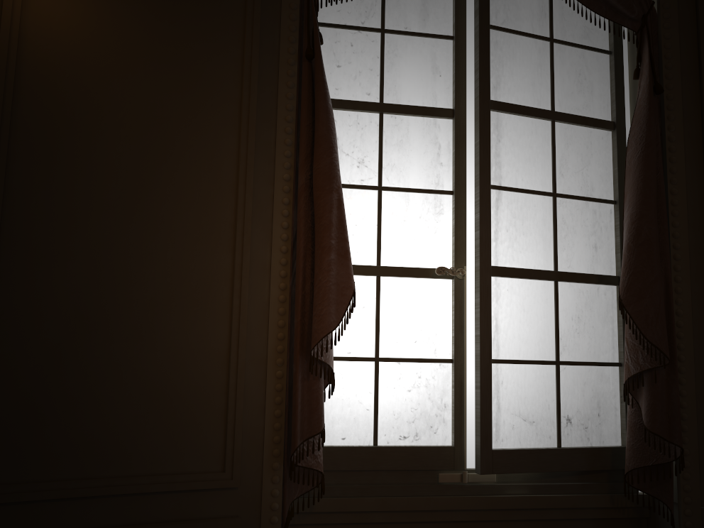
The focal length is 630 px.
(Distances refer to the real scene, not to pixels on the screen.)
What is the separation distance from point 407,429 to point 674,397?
897 millimetres

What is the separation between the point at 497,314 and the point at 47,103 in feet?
5.05

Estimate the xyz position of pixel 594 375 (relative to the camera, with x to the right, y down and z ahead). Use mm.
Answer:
(900, 415, 2284)

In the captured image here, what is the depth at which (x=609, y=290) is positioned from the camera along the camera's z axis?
93.0 inches

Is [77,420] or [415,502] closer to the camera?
[77,420]

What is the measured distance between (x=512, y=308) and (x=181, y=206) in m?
1.18

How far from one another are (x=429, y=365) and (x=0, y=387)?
1328mm

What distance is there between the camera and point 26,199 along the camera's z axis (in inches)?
67.6

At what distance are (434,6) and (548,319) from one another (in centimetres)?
129

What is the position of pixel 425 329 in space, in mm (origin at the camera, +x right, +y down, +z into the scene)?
(267, 239, 2273)

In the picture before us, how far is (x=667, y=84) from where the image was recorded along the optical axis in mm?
2242

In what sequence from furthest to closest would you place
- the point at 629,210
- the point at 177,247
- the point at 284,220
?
the point at 629,210
the point at 284,220
the point at 177,247

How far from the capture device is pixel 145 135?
1.89 metres

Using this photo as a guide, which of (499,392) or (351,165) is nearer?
(499,392)

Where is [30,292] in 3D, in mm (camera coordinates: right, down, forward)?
(-842, 76, 1687)

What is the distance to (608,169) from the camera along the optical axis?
245 centimetres

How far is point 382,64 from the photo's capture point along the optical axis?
2422mm

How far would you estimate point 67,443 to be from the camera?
1674mm

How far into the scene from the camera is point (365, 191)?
7.67 feet

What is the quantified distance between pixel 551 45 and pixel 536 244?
0.80 metres

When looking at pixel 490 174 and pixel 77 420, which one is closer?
pixel 77 420

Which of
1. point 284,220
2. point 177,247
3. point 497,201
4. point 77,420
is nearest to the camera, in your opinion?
point 77,420

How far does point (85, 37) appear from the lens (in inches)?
73.0
